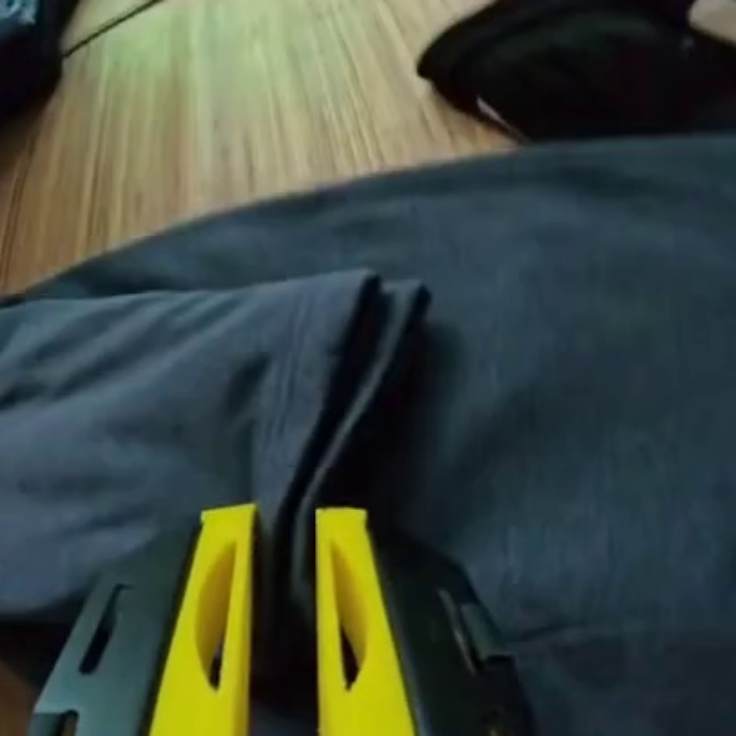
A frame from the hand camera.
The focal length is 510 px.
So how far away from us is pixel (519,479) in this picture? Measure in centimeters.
18.4

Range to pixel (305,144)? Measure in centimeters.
32.9

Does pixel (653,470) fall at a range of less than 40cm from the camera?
yes

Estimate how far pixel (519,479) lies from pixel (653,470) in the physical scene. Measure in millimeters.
50

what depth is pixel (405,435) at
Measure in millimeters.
200

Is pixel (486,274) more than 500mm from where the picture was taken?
no

